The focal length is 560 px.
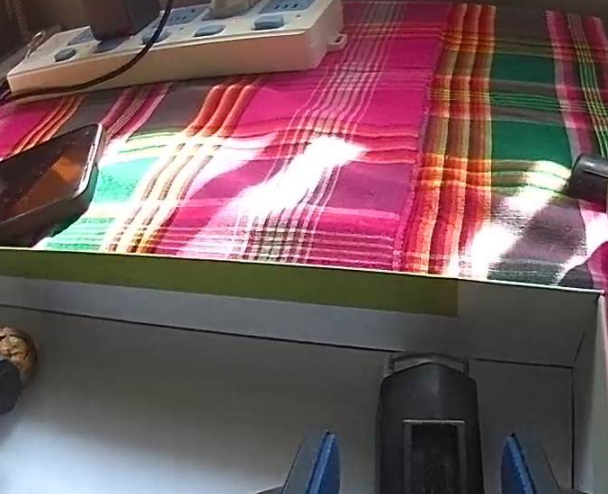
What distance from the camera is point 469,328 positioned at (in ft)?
0.472

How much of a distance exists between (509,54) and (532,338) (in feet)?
0.729

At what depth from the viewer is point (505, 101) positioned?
0.263 metres

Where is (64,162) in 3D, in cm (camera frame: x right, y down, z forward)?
(-12.9, -4.6, 27.4)

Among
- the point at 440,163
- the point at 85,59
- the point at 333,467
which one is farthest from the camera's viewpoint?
the point at 85,59

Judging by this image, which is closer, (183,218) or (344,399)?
(344,399)

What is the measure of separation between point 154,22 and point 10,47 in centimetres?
26.4

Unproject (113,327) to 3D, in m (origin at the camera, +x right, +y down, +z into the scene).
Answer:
(-0.070, 0.027, 0.192)

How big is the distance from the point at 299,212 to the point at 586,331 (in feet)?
0.395

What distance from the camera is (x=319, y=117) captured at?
0.881ft

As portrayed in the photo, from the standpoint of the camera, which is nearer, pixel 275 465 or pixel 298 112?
pixel 275 465

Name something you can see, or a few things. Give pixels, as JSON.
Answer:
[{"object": "walnut", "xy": [1, 350]}]

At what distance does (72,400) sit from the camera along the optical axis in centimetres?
17.4

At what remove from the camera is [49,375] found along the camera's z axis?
7.23 inches

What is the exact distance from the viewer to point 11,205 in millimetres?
256

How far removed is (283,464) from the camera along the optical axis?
144mm

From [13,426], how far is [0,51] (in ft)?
1.584

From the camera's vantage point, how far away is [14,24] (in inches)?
20.18
